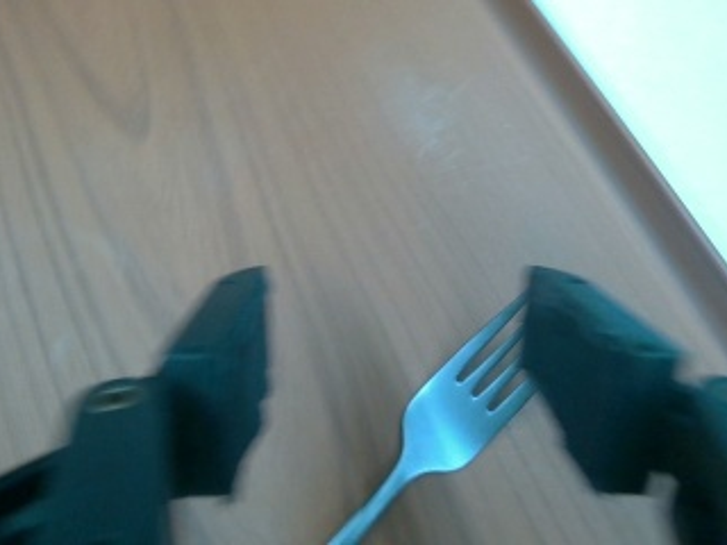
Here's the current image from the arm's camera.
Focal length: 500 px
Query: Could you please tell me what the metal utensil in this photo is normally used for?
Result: Picking up and eating food.
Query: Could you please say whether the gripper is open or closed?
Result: It is open.
Query: Can you tell if the spot at pixel column 248, row 178 is more than 24 centimeters away from the camera?
Result: no
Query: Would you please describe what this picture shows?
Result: A metal fork lies on a wood-grain surface, with the two dark fingers of a gripper visible on either side of the view.
Query: Is the fork at column 446, row 418 less than 7 centimeters away from where the picture was taken?
Result: no
Query: Camera-to-point at column 42, row 171 range? [centimetres] Tell me briefly.
Result: 16.9 centimeters, roughly.
